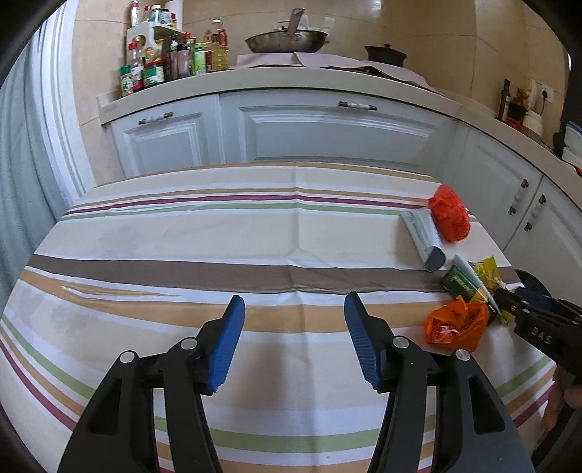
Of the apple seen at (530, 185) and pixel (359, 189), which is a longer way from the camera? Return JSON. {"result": null}
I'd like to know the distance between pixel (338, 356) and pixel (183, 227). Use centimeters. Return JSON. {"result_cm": 21.3}
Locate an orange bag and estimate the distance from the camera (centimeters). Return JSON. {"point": [455, 326], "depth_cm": 12.5}
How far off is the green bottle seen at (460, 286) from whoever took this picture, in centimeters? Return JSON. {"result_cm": 16.0}
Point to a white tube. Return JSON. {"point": [422, 233]}
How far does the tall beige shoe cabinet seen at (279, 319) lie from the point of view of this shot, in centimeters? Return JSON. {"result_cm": null}
